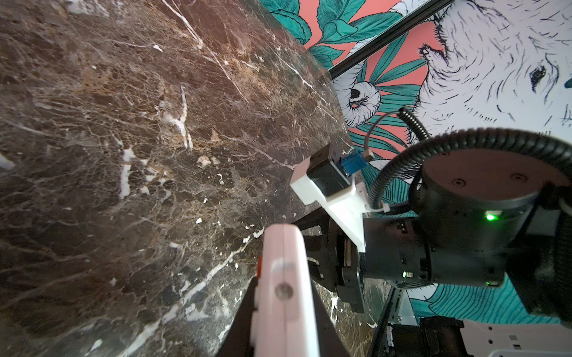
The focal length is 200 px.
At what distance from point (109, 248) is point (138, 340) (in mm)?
60

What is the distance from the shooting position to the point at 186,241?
0.579ft

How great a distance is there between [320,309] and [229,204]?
17.2 cm

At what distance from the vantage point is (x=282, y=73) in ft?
1.428

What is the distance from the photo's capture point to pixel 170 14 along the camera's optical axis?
0.786 ft

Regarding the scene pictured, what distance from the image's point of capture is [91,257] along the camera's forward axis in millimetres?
128

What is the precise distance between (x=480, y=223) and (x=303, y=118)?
364 mm

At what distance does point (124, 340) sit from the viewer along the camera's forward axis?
128mm

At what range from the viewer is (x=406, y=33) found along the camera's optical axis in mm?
691

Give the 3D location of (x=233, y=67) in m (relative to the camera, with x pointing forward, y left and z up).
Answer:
(0.305, 0.071, 0.149)

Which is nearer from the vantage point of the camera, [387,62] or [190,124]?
[190,124]

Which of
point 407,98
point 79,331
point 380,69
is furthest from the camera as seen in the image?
point 380,69

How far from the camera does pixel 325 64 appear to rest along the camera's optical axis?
782 mm

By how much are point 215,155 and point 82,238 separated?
12.8 centimetres

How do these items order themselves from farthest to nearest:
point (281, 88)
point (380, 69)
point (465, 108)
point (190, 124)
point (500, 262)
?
point (380, 69)
point (465, 108)
point (281, 88)
point (190, 124)
point (500, 262)

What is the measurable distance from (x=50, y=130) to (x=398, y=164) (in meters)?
0.234

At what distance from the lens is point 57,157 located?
130 millimetres

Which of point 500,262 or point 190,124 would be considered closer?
point 500,262

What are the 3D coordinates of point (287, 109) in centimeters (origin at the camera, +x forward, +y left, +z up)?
(40.6, -1.6, 11.8)

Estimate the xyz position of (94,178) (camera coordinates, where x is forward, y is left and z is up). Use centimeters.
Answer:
(14.1, 13.0, -0.4)

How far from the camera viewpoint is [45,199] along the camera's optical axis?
4.74 inches

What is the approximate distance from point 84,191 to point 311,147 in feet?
1.204

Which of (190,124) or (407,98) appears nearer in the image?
(190,124)
